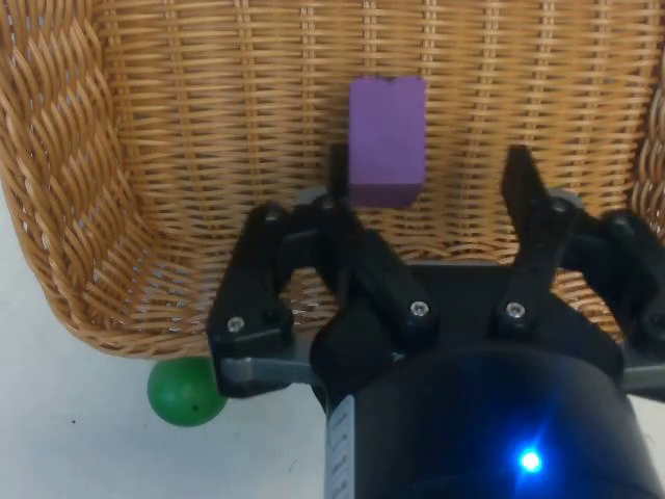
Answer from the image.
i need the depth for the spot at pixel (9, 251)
329 millimetres.
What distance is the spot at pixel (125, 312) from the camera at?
296 millimetres.
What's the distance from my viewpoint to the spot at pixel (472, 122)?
287 millimetres.
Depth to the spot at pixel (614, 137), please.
294 millimetres.
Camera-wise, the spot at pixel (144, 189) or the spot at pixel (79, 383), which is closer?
The spot at pixel (144, 189).
